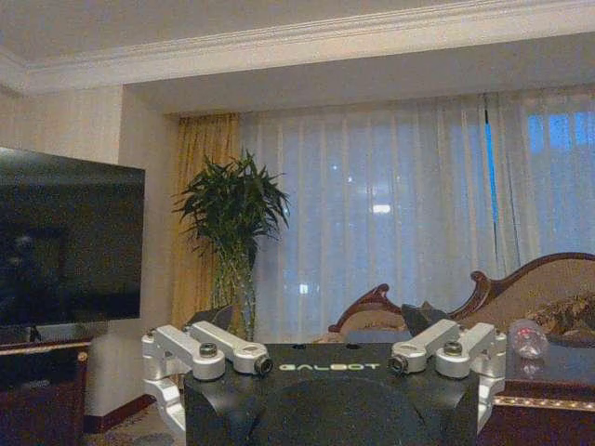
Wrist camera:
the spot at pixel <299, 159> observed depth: 3.18 m
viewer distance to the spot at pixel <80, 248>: 2.11 m
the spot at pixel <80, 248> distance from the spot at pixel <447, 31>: 2.49 m
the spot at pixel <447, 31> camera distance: 2.13 m
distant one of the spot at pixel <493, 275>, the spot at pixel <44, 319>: the spot at pixel <493, 275>
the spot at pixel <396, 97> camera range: 2.82 m
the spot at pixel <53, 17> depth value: 2.25 m
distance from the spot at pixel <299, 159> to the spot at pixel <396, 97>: 0.93 m
